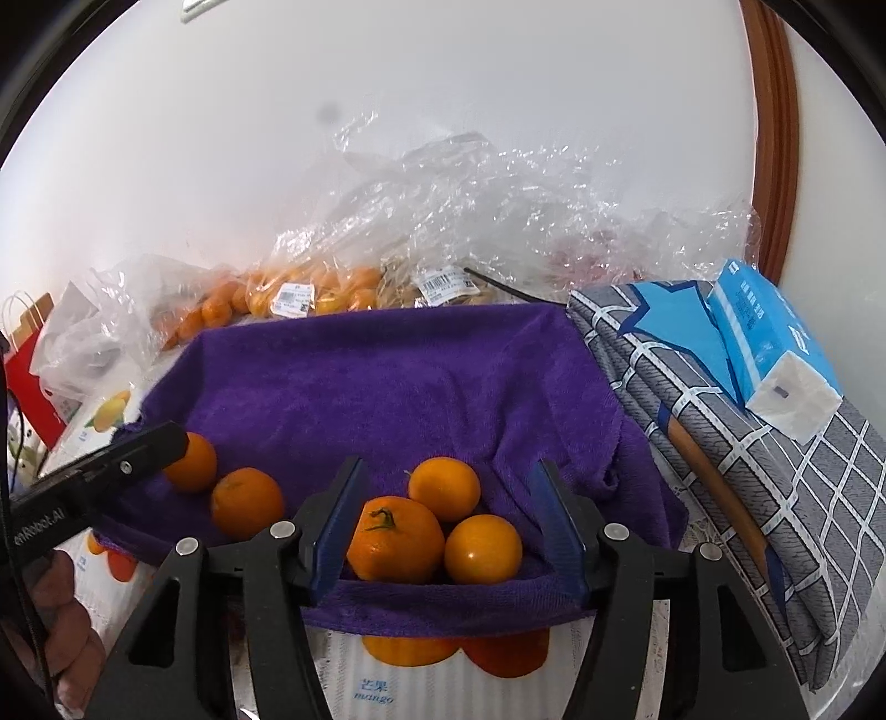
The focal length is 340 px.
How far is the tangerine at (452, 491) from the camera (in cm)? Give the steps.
Physical size: about 3.3 cm
Opposite edges: (418, 465), (474, 508)
Size in the image = sqrt((474 - 418)^2 + (508 - 465)^2) = 71 px
Depth = focal length * physical size / size in the image = 340 * 3.3 / 71 = 15.8 cm
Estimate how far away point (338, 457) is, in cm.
19.3
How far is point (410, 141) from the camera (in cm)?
32.1
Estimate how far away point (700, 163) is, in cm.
30.0
